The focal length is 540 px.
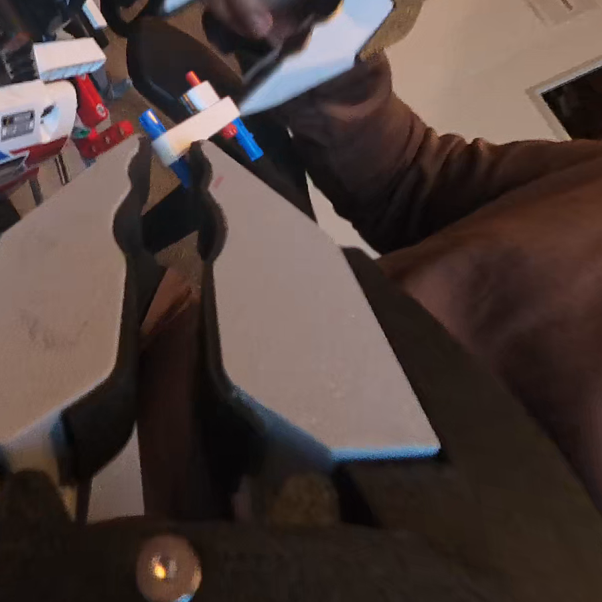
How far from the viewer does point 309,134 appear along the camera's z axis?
44.9 centimetres

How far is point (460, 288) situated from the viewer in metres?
0.334

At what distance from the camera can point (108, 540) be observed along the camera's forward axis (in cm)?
5.4

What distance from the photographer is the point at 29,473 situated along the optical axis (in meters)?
0.060

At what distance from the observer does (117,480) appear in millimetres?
173

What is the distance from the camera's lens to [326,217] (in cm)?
244.8

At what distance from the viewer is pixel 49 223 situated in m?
0.091

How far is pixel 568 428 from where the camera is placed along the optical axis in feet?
0.902
